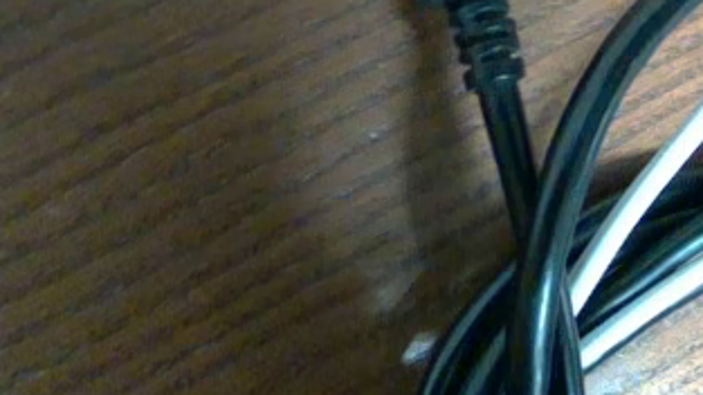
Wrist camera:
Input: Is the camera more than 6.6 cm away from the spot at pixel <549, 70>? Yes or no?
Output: yes
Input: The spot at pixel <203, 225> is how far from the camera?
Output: roughly 8.4 cm
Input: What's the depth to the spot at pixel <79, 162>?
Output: roughly 8.1 cm
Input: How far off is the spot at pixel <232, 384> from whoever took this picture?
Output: roughly 8.6 cm
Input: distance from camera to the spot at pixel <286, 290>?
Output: roughly 8.6 cm
